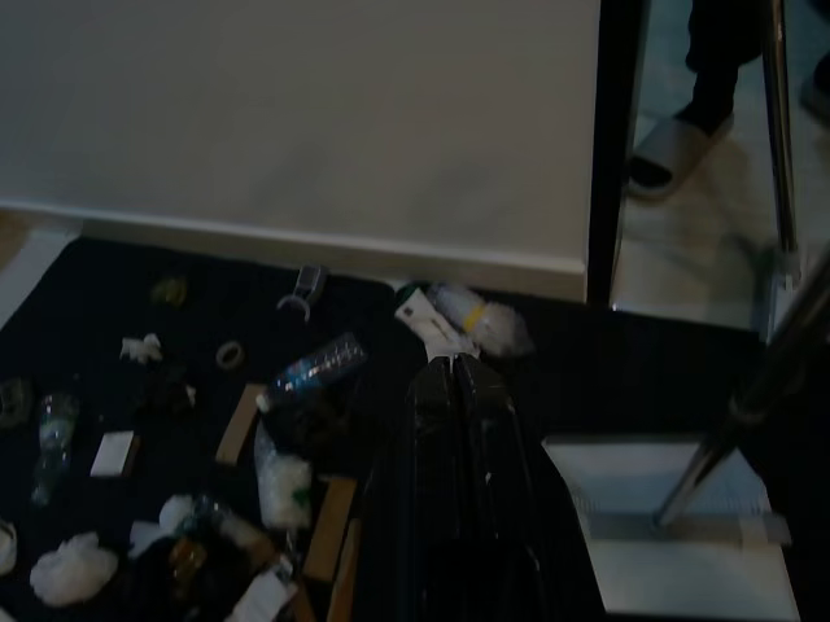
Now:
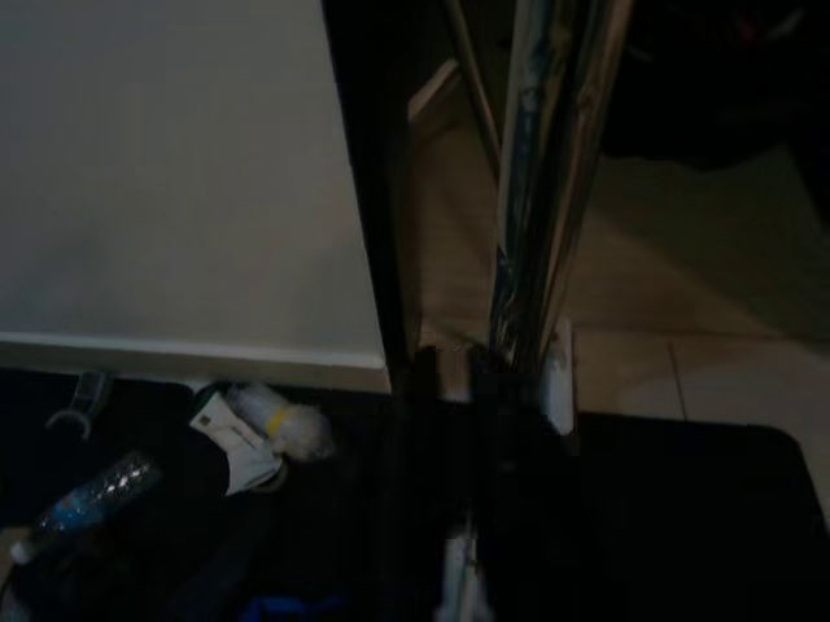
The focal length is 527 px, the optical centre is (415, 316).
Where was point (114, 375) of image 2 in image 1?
[327, 271]
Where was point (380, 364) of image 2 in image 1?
[581, 269]
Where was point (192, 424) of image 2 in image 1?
[397, 314]
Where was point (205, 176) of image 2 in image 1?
[442, 63]
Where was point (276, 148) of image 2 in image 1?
[518, 27]
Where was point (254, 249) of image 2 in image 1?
[475, 141]
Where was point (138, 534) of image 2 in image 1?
[350, 402]
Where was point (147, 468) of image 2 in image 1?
[358, 347]
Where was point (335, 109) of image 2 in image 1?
out of view
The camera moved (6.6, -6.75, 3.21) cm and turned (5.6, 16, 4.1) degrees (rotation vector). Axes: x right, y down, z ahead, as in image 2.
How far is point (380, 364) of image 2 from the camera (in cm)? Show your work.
In image 1: (581, 269)
Lens distortion: small
With the camera's turn undone = (581, 269) rotated by (-5.6, -16, -4.1) degrees = (427, 316)
Disparity in y = 316 - 364 = -48 px
Pixels from centre = 316 - 316 = 0 px
Depth = (focal length * move down - pixels from centre * move ahead) / disparity = (527 * (-6.75) - 0 * 3.21) / (-48) = (-3557.25 - 0) / (-48) = -3557.25 / (-48) = 74.1 cm
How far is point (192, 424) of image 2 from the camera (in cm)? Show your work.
In image 1: (397, 314)
Lens distortion: small
With the camera's turn undone = (397, 314) rotated by (-5.6, -16, -4.1) degrees = (246, 374)
Disparity in x = 246 - 192 = 54 px
Pixels from centre = 246 - 415 = -169 px
Depth = (focal length * move right - pixels from centre * move ahead) / disparity = (527 * 6.6 - (-169) * 3.21) / 54 = (3478.2 - (-542.49)) / 54 = 4020.69 / 54 = 74.5 cm
